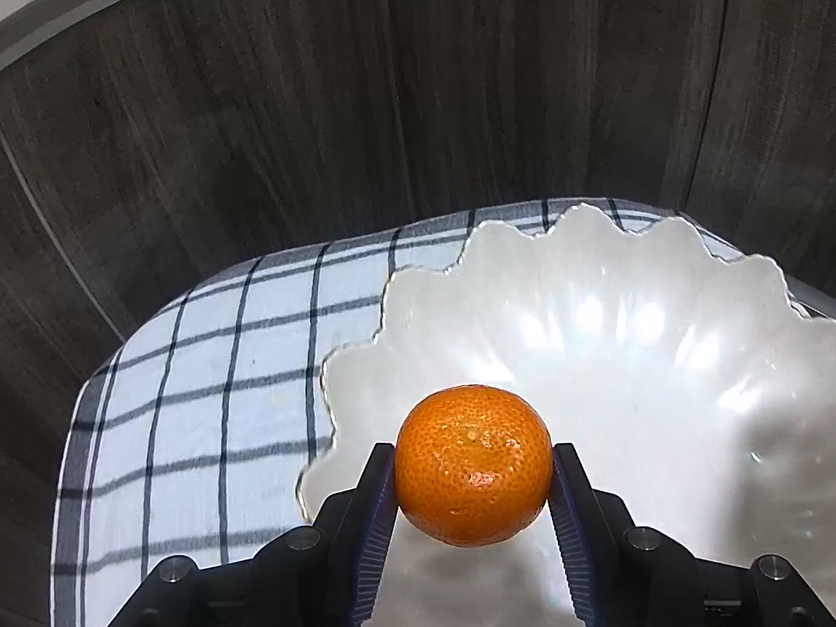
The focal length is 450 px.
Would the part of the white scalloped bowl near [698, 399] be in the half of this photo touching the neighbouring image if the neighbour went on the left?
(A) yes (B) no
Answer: B
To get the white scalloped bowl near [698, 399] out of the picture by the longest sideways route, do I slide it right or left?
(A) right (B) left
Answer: B
